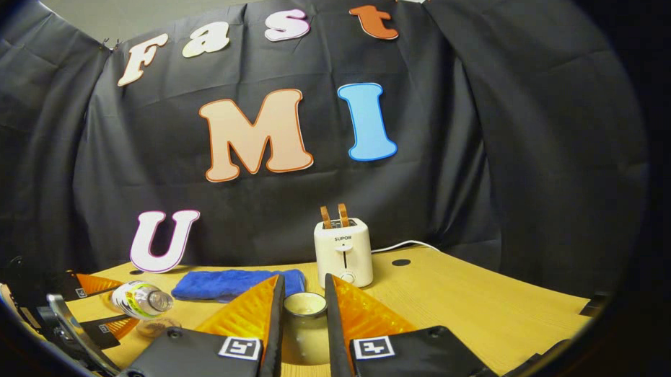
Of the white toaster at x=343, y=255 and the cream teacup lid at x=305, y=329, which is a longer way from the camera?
the white toaster

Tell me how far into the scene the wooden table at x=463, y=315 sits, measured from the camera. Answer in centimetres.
30 centimetres

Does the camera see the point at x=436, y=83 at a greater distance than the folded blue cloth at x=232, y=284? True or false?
true

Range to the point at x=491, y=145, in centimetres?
65 centimetres

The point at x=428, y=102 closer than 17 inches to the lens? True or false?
false

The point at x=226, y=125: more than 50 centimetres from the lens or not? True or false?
true

